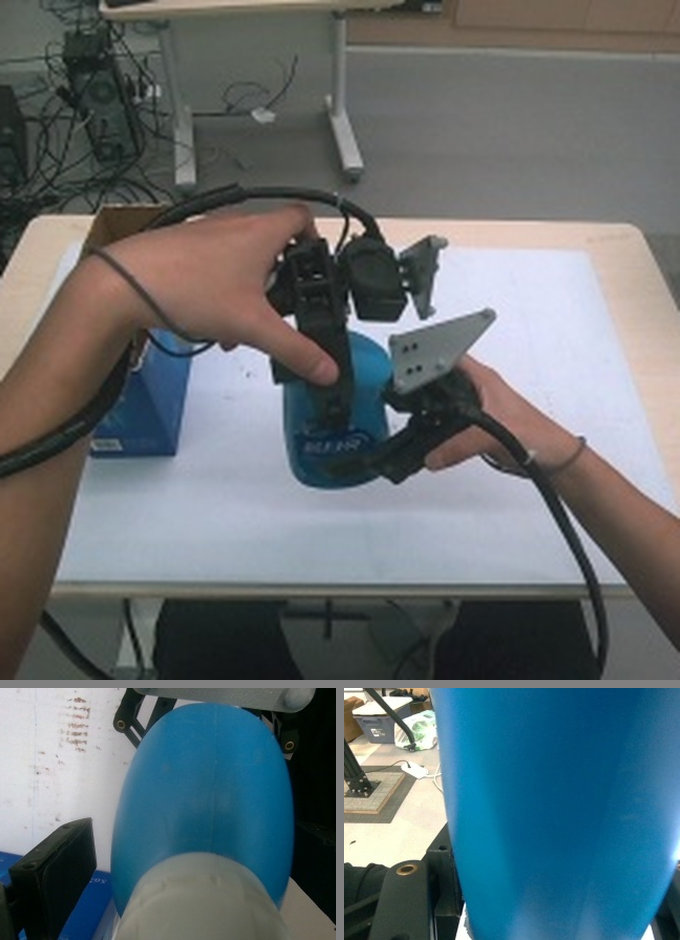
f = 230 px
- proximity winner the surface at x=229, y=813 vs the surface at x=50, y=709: the surface at x=229, y=813
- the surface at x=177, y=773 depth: 0.073 metres
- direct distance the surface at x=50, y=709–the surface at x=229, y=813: 0.346 metres
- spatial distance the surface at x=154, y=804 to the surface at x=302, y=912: 0.427 metres
